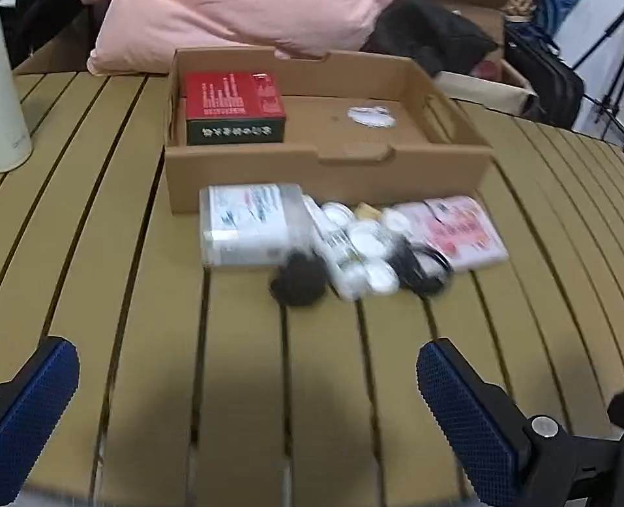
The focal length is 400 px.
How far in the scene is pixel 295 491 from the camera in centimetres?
21.1

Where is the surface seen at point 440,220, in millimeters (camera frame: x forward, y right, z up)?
(357, 119, 28)

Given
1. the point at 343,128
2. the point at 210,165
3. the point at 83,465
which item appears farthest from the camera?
the point at 343,128

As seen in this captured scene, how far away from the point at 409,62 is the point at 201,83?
0.272 metres

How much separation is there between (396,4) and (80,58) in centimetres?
58.3

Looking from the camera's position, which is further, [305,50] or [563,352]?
[305,50]

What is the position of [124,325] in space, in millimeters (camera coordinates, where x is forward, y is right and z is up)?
(261, -132, -53)

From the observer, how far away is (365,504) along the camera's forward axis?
0.694 ft

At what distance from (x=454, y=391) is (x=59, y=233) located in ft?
1.055

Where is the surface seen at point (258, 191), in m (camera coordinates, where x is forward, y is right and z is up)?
(0.306, -0.041, 0.048)

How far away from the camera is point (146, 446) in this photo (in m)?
0.208

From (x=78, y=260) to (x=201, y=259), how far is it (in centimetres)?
10.0

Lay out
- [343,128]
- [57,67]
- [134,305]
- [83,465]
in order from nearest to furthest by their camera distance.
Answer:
1. [83,465]
2. [134,305]
3. [343,128]
4. [57,67]

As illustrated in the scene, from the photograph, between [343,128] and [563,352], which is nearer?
[563,352]

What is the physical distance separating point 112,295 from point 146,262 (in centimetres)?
3.9

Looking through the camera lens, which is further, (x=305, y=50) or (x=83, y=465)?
(x=305, y=50)

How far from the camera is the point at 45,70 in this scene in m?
0.498

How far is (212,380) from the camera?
246 millimetres

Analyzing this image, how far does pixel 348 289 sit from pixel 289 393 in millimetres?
88

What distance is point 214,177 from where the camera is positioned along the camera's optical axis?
0.311m

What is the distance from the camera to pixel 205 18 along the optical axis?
0.424 metres

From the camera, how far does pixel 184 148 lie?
0.286m

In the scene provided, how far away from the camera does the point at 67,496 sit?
17.3cm
